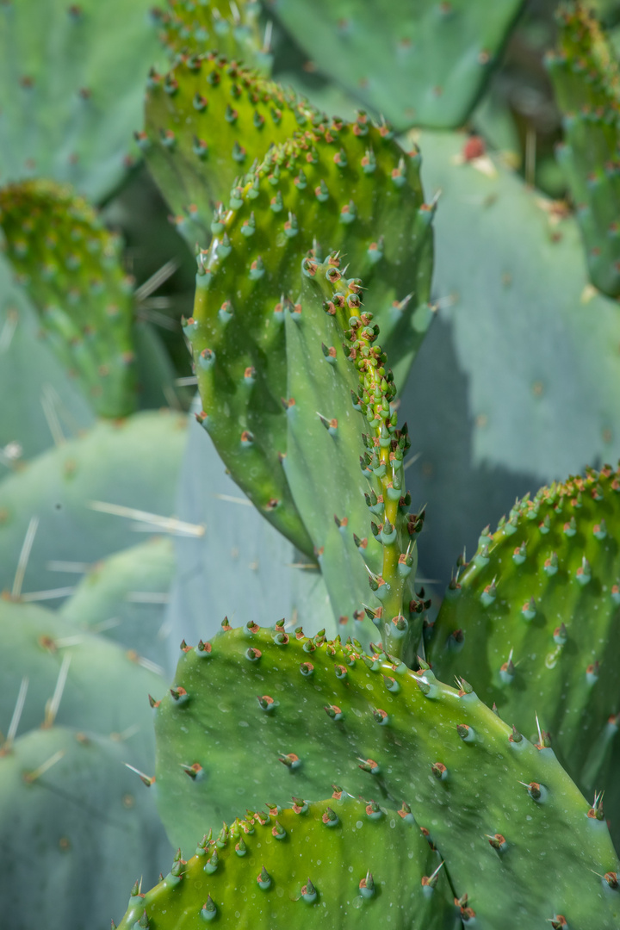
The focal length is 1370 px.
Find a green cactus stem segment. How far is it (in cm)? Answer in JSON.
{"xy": [377, 454], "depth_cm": 44.4}
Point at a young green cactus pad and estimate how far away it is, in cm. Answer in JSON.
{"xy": [268, 285], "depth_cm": 53.7}
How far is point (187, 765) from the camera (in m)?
0.513
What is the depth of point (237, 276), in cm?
52.8
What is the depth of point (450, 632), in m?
0.505
